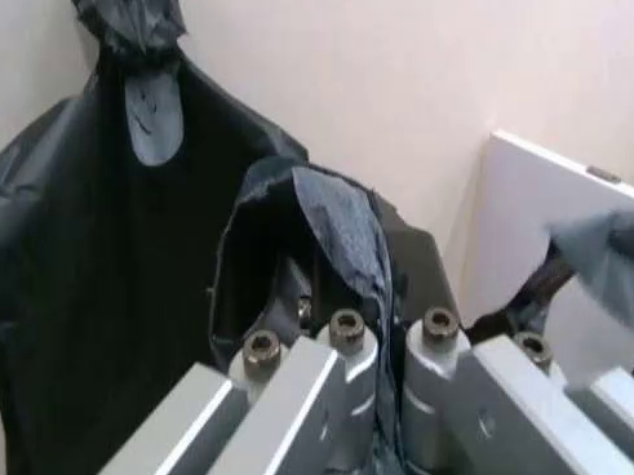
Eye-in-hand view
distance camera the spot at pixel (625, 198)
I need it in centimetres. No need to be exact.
56 centimetres.

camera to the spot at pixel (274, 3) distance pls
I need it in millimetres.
419 millimetres.

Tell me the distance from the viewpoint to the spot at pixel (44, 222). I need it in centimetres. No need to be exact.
29 centimetres.

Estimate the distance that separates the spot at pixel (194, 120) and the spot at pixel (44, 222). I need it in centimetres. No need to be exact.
13 centimetres.

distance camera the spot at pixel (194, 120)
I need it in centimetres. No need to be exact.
37 centimetres.

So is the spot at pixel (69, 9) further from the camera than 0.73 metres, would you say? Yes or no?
No.

